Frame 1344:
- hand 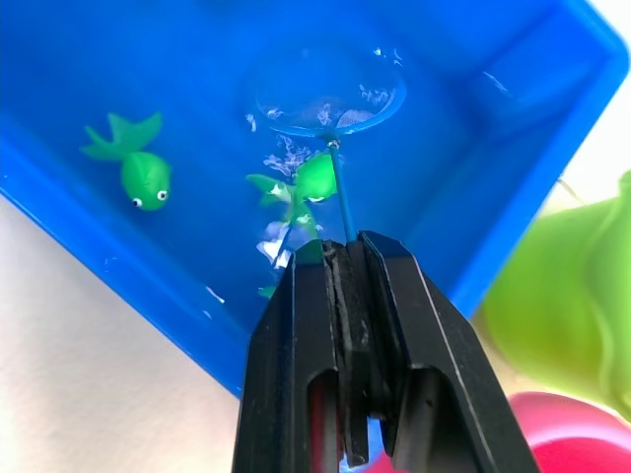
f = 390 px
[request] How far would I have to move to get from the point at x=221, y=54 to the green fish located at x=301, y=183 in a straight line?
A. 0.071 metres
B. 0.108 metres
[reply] A.
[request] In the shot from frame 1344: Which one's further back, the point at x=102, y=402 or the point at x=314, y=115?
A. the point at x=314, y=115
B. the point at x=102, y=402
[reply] A.
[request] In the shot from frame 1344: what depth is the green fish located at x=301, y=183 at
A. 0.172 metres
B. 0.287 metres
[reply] A.
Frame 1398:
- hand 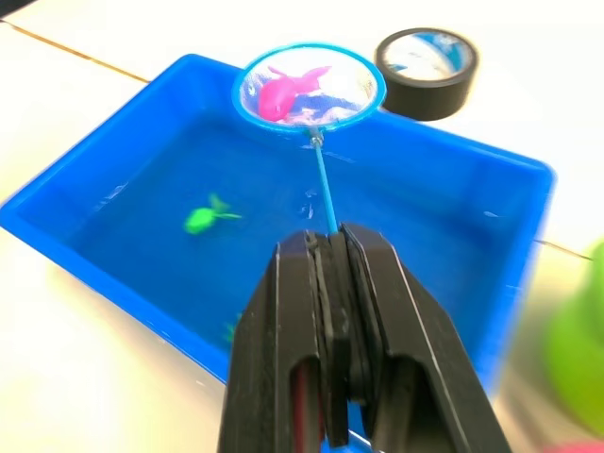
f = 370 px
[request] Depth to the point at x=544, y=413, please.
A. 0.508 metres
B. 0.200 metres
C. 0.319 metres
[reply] B.
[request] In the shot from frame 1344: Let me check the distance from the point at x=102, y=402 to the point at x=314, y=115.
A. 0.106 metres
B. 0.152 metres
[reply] B.
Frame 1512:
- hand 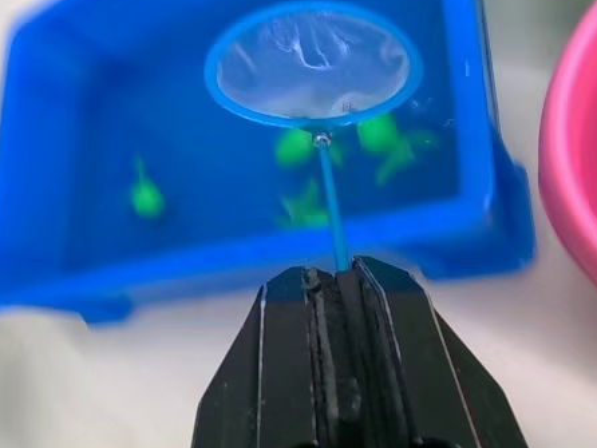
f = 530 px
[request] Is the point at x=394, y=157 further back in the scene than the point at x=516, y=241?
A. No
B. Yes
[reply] B.
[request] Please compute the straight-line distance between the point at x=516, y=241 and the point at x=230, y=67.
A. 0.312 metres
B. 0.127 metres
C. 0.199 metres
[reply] B.
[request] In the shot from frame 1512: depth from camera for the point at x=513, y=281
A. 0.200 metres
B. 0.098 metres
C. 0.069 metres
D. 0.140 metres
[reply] A.
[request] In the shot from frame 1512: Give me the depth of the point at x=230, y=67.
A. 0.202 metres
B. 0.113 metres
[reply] A.
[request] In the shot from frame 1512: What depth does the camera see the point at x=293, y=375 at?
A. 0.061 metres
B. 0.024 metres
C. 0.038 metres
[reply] A.
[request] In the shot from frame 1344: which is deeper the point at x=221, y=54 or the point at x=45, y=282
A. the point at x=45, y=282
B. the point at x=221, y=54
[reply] B.
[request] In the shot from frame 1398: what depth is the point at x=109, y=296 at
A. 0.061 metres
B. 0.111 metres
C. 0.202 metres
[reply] C.
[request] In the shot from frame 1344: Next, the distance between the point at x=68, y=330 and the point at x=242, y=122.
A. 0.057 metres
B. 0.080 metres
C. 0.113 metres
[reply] C.
